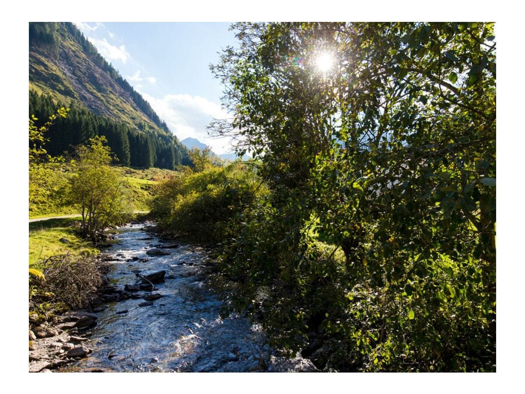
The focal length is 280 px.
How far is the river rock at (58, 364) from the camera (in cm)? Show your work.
Opposite edges: (51, 362), (67, 362)
True size ≈ 37.5 cm
Apparent size = 67 − 51 = 16 px
Depth = focal length × true size / apparent size = 280 × 37.5 / 16 = 656.2 cm
